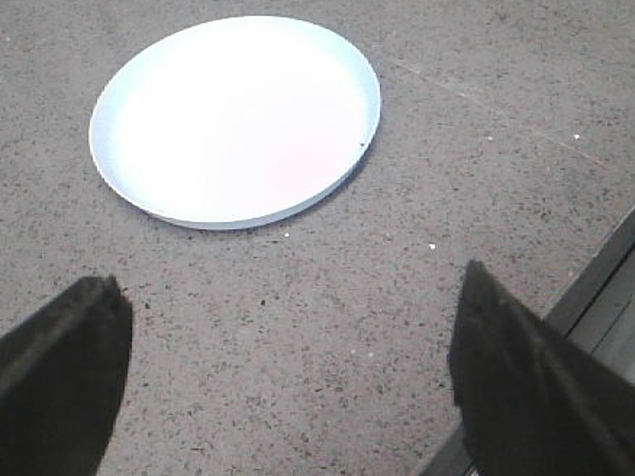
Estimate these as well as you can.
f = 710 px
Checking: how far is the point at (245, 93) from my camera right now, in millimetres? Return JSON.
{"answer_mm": 469}

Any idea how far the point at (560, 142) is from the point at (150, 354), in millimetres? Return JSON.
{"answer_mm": 259}

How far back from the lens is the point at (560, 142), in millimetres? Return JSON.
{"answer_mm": 419}

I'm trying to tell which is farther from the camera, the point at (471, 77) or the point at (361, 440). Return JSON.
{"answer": "point at (471, 77)"}

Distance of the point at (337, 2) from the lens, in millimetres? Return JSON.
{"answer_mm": 524}

